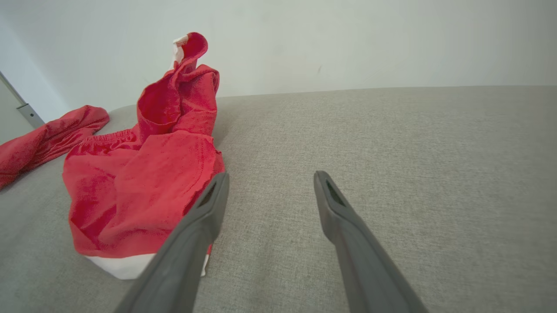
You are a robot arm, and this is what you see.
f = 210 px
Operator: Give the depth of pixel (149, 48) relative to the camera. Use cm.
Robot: 63.1 cm.
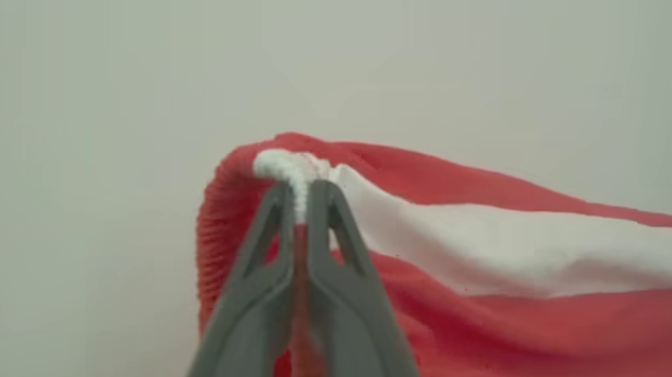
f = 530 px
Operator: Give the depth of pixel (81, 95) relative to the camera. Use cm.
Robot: 17.5 cm.
